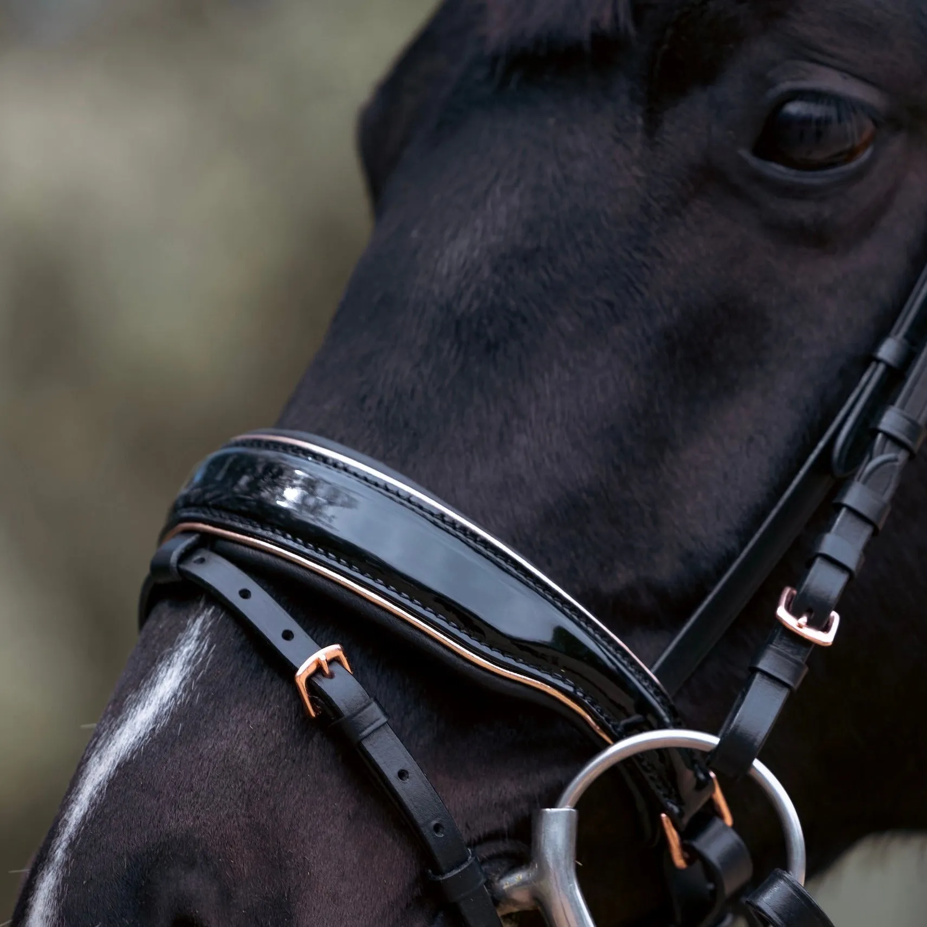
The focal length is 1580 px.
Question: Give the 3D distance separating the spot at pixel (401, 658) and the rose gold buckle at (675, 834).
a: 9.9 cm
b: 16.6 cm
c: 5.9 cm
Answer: a

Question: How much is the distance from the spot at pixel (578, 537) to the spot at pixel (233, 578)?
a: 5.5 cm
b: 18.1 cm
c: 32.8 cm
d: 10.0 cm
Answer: d

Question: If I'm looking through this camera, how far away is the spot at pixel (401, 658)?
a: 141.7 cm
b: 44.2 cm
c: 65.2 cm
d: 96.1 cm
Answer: b

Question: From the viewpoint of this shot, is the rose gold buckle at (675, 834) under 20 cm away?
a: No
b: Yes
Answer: a

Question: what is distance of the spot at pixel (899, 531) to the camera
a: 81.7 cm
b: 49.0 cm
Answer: b

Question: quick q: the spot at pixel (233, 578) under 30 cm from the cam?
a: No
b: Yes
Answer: a

